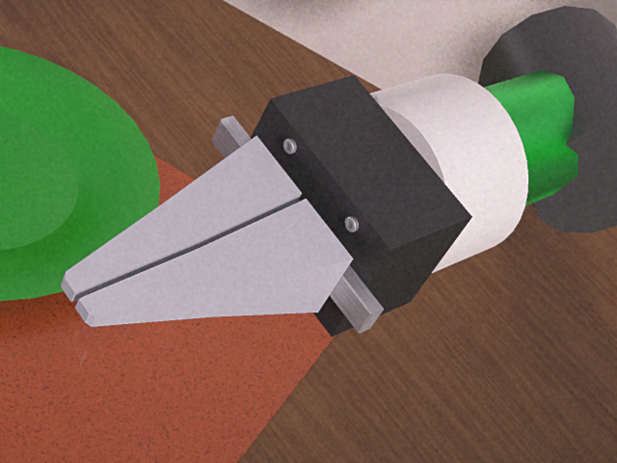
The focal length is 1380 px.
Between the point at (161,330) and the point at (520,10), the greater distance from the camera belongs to the point at (520,10).
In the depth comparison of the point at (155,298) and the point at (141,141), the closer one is the point at (155,298).
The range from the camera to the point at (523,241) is 81cm.
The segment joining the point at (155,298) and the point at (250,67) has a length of 47cm.
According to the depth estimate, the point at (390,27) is 85cm from the camera.
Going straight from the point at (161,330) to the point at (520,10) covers 29cm.
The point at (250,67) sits 85cm from the camera.
